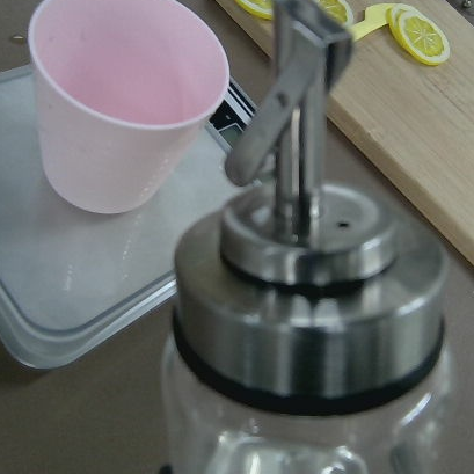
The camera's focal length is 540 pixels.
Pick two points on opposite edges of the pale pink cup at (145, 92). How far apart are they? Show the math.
True span: about 7.2 cm
Endpoints: (36, 104), (228, 83)
Span in pixels = sqrt((228 - 36)^2 + (104 - 83)^2) = 193 px
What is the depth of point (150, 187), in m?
0.242
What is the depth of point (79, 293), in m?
0.236
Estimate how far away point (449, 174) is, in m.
0.407
